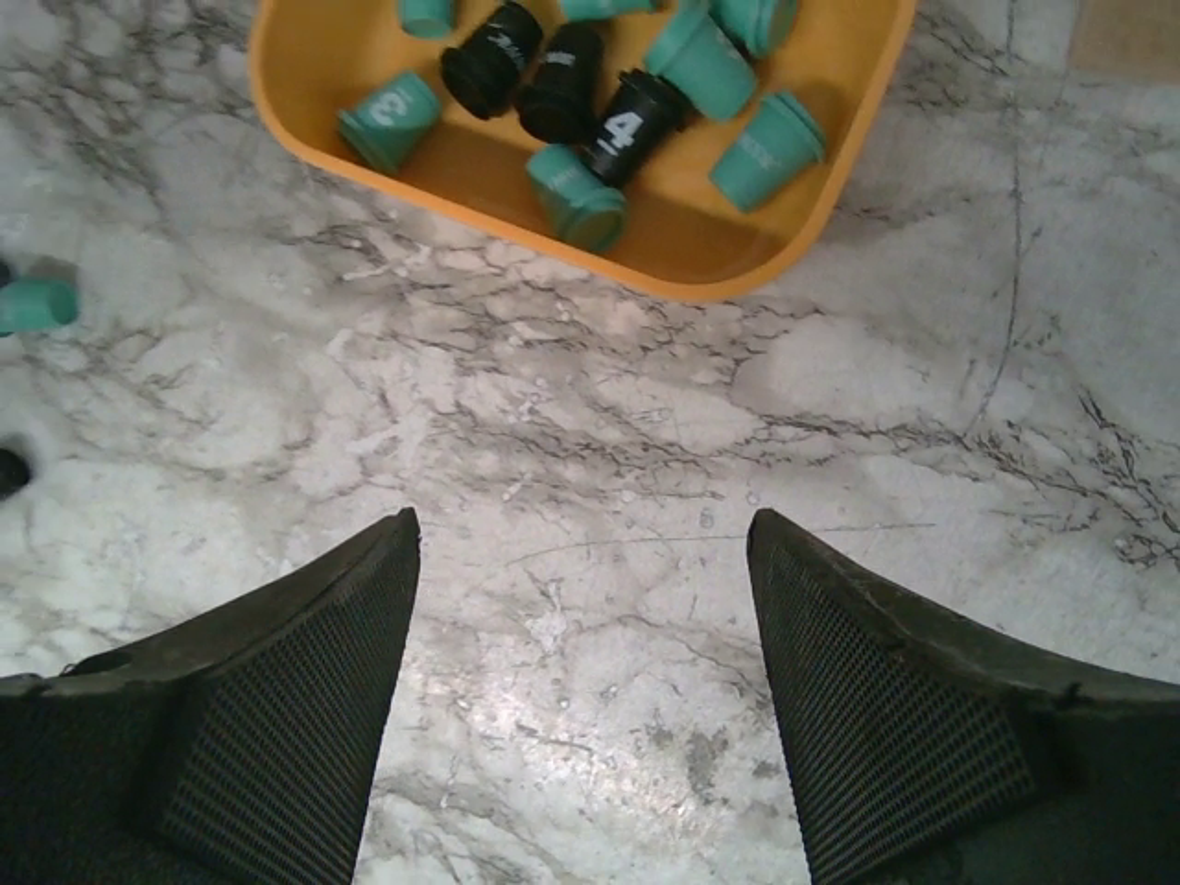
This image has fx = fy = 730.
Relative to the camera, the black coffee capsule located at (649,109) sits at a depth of 29 centimeters.
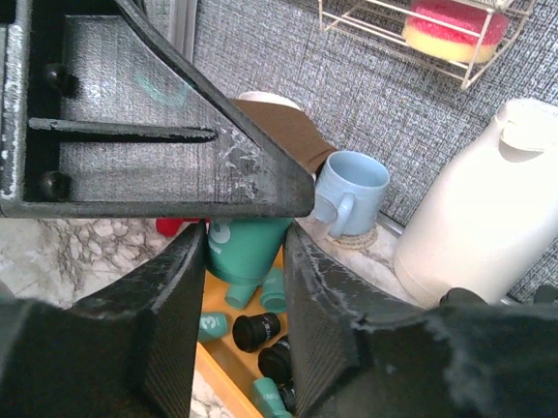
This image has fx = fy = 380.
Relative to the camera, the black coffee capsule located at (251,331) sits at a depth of 37 centimeters.
